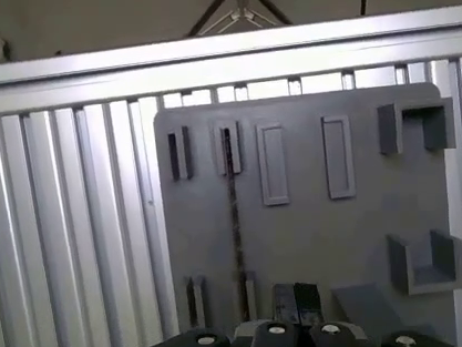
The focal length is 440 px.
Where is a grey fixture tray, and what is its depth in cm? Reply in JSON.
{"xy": [340, 170], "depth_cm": 31.0}
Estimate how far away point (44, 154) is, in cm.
31.9
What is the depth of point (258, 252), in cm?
32.0
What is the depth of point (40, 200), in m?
0.323
